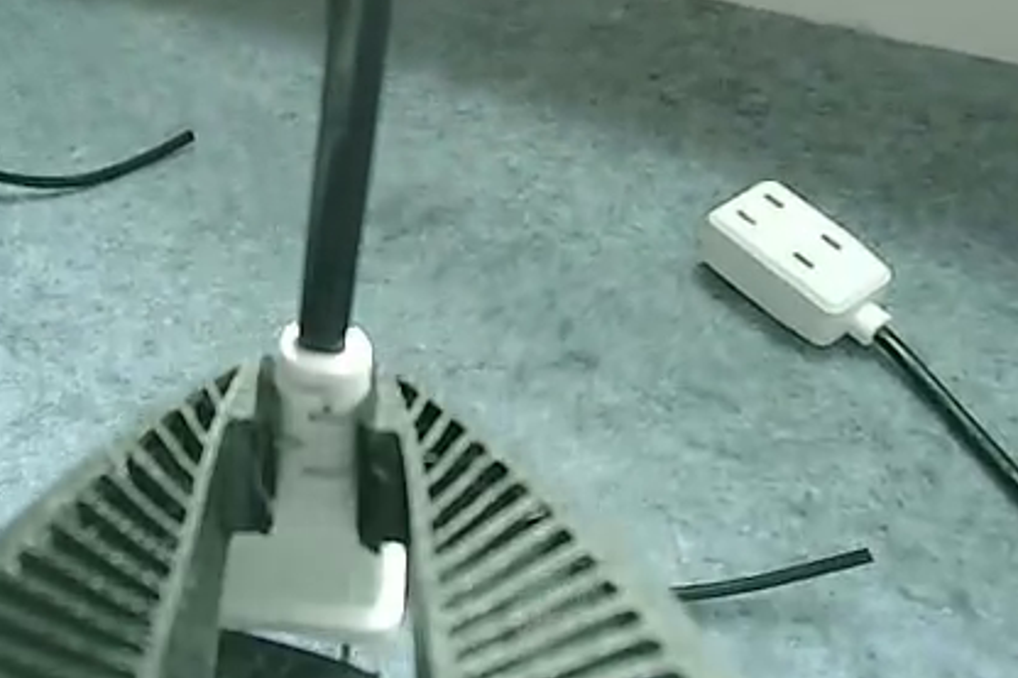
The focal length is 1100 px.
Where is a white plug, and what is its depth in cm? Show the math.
Position in the image: (772, 243)
Edge pixels: (721, 207), (879, 327)
Span in pixels = √((879 - 721)² + (327 - 207)²) = 198 px
Real span ≈ 5.5 cm
Distance = focal length · real span / span in pixels = 1100 · 5.5 / 198 = 30.6 cm
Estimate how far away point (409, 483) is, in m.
0.103
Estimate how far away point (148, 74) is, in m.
0.475
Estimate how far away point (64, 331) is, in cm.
35.8
